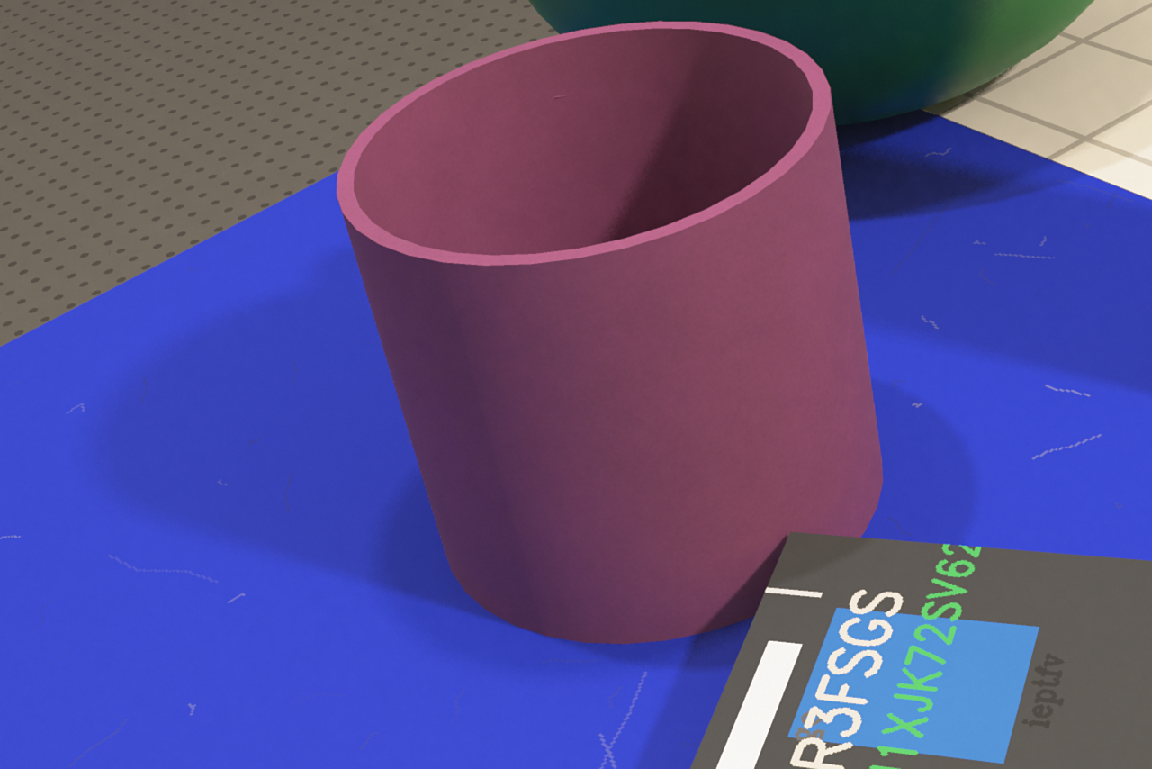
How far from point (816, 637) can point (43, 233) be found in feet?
6.983

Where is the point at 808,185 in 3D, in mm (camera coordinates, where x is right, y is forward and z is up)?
(38, 314, 32)

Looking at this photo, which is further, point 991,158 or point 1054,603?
point 991,158

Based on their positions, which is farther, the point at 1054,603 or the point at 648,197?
the point at 648,197

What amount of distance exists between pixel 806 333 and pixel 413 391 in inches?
2.67

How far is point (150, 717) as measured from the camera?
35.1cm

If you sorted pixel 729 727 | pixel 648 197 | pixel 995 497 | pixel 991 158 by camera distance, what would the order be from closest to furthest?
pixel 729 727 → pixel 995 497 → pixel 648 197 → pixel 991 158

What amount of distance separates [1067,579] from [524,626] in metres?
0.097

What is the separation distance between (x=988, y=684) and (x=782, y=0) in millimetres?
178

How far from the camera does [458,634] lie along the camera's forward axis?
0.353 m

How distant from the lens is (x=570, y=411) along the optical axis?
31.4 cm

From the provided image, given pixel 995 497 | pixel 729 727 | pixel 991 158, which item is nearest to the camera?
pixel 729 727

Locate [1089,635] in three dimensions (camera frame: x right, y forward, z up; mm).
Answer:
(79, 300, -39)

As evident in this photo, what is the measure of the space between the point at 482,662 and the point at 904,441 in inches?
3.67

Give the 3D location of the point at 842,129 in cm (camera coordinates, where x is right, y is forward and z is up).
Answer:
(6.7, 48.5, 6.4)

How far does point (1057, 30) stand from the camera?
0.458 m

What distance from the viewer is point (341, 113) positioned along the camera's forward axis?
2.436 metres

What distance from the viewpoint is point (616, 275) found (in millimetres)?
300

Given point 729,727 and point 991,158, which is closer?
point 729,727

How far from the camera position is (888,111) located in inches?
18.20

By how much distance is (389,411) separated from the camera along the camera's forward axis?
419 millimetres

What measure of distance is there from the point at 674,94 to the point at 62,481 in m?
0.160

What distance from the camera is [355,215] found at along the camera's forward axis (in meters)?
0.324
